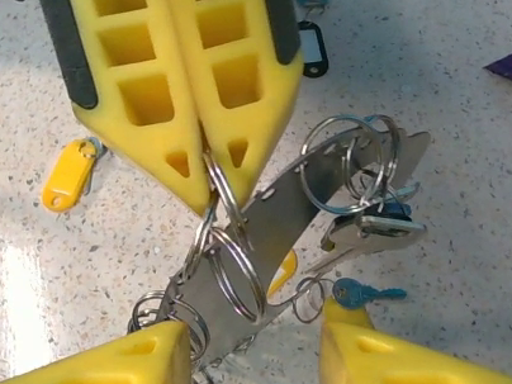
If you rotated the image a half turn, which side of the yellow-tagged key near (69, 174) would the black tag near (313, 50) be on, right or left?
left

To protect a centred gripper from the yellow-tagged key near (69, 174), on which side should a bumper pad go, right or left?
left

